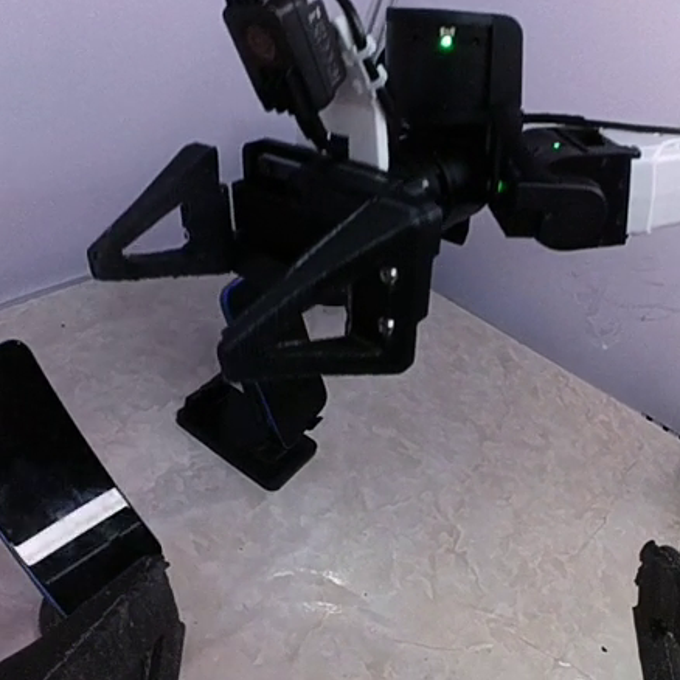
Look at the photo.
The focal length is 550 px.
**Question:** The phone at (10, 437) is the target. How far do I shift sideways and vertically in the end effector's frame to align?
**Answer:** left by 19.3 cm; down by 6.2 cm

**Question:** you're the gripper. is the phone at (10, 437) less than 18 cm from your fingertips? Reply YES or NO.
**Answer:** NO

